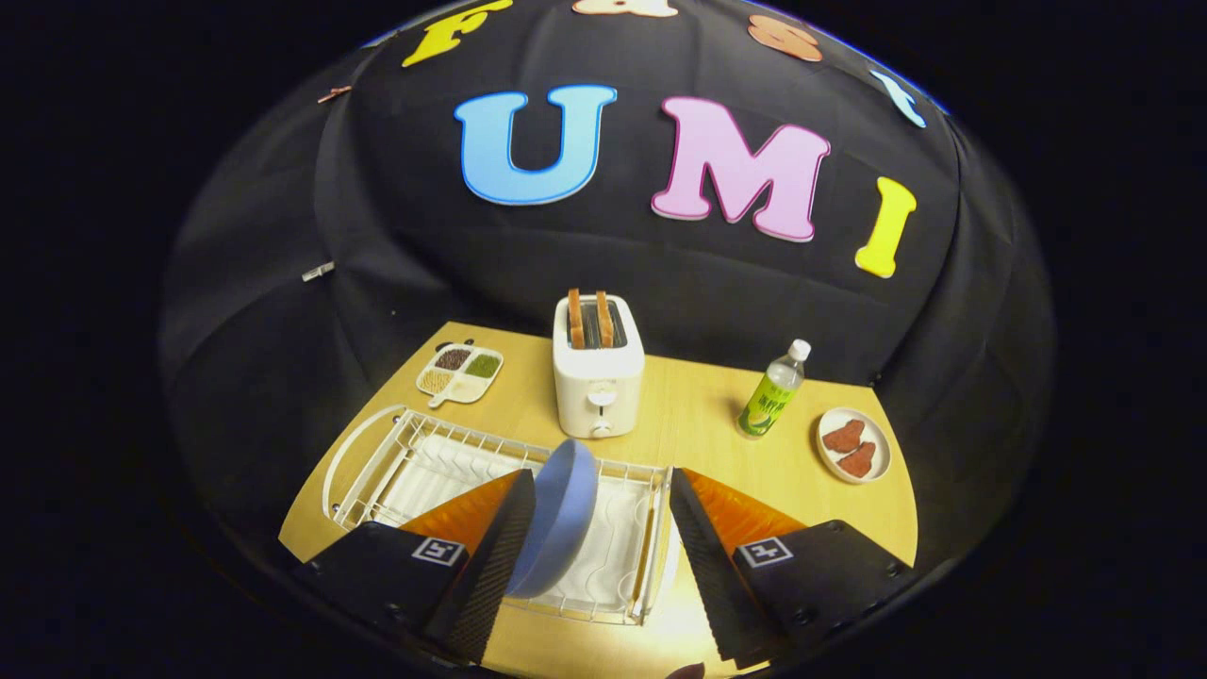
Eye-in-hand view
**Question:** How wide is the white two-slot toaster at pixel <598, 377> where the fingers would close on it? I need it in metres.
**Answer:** 0.119 m

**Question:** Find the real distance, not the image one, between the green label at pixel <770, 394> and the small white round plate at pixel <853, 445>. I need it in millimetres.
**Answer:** 265 mm

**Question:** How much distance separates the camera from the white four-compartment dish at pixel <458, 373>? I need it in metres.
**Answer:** 0.558 m

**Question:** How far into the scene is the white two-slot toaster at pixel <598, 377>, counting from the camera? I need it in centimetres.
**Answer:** 38.7 cm

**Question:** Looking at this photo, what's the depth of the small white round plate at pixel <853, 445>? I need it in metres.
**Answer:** 0.435 m

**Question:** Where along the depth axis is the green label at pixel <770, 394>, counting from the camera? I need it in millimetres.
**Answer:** 421 mm

